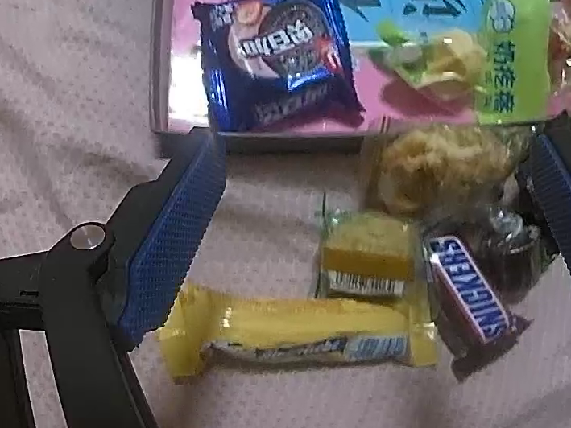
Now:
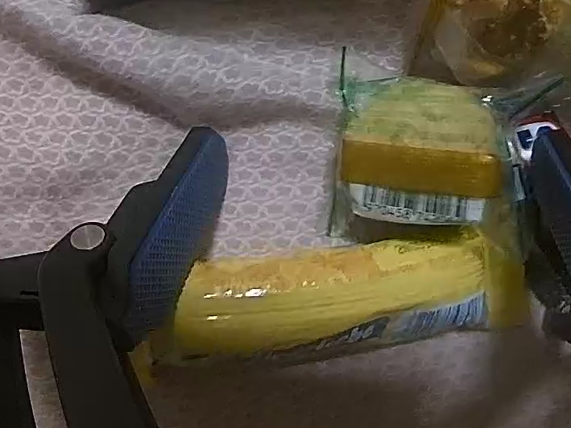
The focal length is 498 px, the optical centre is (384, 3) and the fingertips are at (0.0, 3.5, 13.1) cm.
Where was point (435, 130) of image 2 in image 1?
[376, 243]
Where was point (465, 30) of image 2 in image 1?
[393, 184]
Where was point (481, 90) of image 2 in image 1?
[403, 219]
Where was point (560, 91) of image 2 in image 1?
[454, 219]
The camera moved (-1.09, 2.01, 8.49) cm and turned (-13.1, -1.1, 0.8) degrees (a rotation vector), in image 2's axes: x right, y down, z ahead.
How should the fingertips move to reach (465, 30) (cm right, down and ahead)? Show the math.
Match in image 1: (393, 184)
Lens distortion: small
With the camera's turn undone = (393, 184) rotated by (13.1, 1.1, -0.8) degrees = (403, 63)
Shift in x = 403 − 465 = -62 px
Pixels from centre = 403 − 384 = 19 px
Depth = (focal length × move right − pixels from centre × move ahead) ÷ shift = (498 × (-1.09) − 19 × 8.49) ÷ (-62) = (-542.82 − 161.31) ÷ (-62) = -704.13 ÷ (-62) = 11.4 cm
Right of the camera = (x − centre x) × depth ÷ focal length = (465 − 384) × 11.4 ÷ 498 = 1.9 cm
Down from the camera = (y − centre y) × depth ÷ focal length = (30 − 3) × 11.4 ÷ 498 = 0.6 cm
Offset = (right, down, depth) − fingertips = (1.9, 0.6, 11.4) − (0.0, 3.5, 13.1) = (1.9, -2.9, -1.7) cm
Between the fingers? no
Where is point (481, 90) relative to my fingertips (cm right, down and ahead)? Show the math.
Match in image 1: (403, 219)
Lens distortion: significant, but it mostly cancels in the depth
With the camera's turn undone = (403, 219) rotated by (13.1, 1.1, -0.8) degrees = (413, 94)
Shift in x = 413 − 481 = -68 px
Pixels from centre = 413 − 384 = 29 px
Depth = (focal length × move right − pixels from centre × move ahead) ÷ shift = (498 × (-1.09) − 29 × 8.49) ÷ (-68) = (-542.82 − 246.21) ÷ (-68) = -789.03 ÷ (-68) = 11.6 cm
Right of the camera = (x − centre x) × depth ÷ focal length = (481 − 384) × 11.6 ÷ 498 = 2.3 cm
Down from the camera = (y − centre y) × depth ÷ focal length = (90 − 3) × 11.6 ÷ 498 = 2.0 cm
Offset = (right, down, depth) − fingertips = (2.3, 2.0, 11.6) − (0.0, 3.5, 13.1) = (2.3, -1.5, -1.5) cm
Between the fingers? maybe
